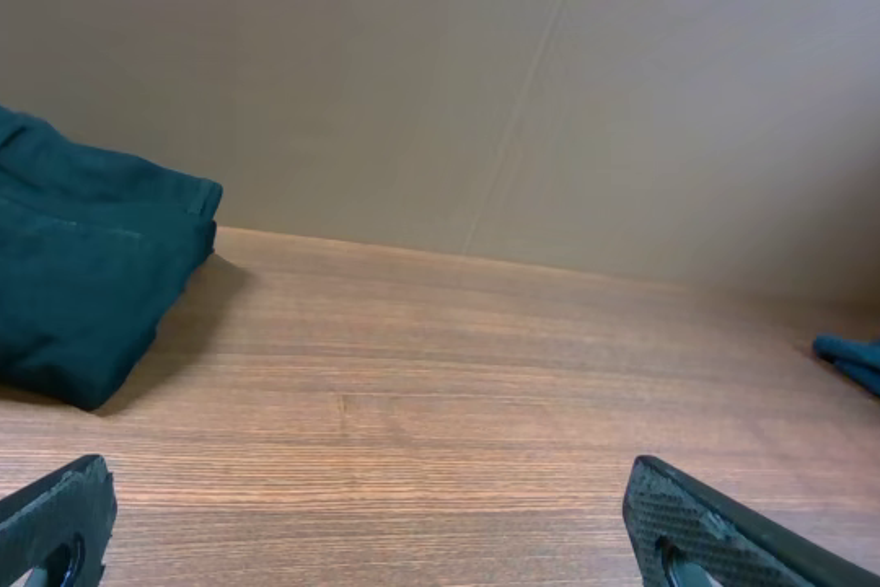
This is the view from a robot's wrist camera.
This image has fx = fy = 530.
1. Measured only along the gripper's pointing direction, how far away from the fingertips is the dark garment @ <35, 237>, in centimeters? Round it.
about 27 cm
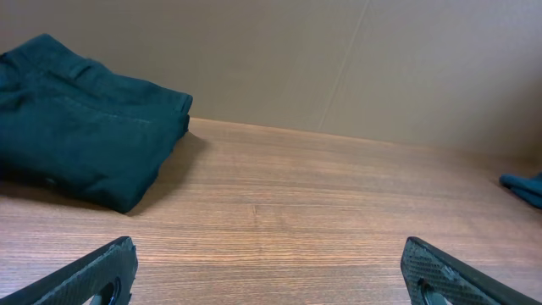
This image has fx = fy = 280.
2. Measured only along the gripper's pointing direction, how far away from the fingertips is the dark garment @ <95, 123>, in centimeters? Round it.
about 27 cm
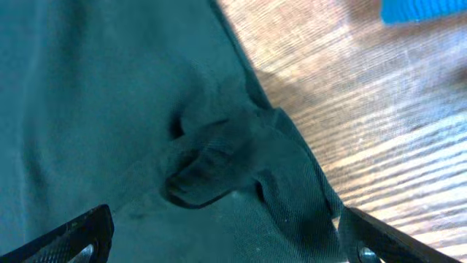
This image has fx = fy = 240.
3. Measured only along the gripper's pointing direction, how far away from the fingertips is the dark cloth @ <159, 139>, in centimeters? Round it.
about 5 cm
